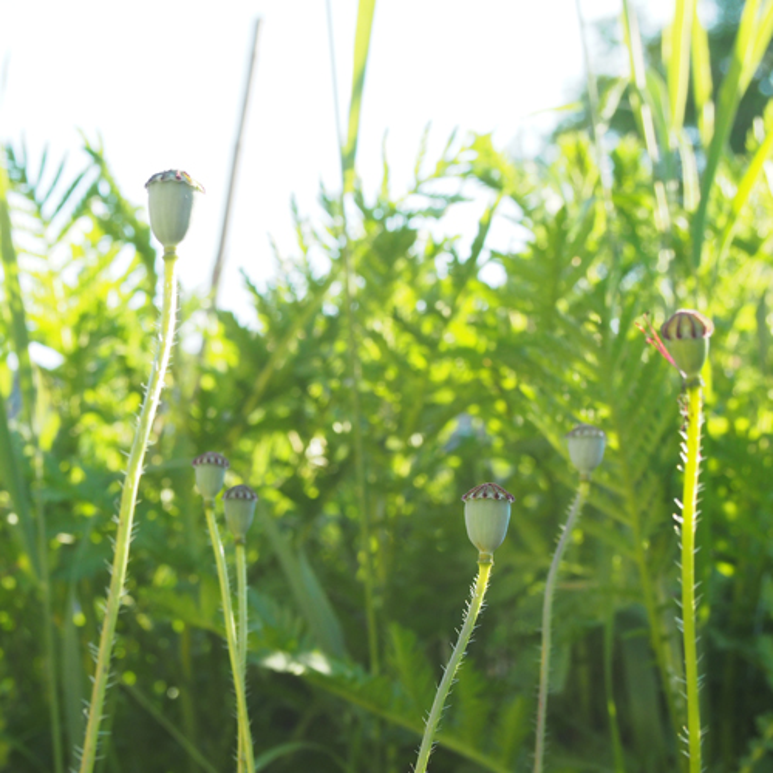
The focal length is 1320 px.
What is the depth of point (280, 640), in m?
0.416
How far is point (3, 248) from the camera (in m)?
0.418
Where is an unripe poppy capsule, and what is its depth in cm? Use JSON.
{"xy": [172, 204], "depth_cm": 29.3}
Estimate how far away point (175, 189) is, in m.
0.293
